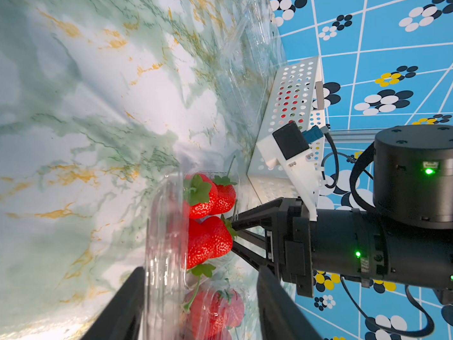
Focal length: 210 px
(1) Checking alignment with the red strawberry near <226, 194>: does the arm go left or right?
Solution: Right.
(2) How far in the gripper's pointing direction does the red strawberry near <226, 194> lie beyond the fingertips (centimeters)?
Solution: Approximately 13 cm.
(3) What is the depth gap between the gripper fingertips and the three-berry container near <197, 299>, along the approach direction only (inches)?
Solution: Approximately 3 in.
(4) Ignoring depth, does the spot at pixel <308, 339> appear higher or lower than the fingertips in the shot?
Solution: Lower.
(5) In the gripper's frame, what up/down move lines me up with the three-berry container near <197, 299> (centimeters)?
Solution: Down 14 cm.
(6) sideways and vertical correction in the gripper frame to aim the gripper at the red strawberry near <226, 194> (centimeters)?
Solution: Right 3 cm and down 6 cm.
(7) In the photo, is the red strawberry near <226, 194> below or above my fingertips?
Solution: Above.
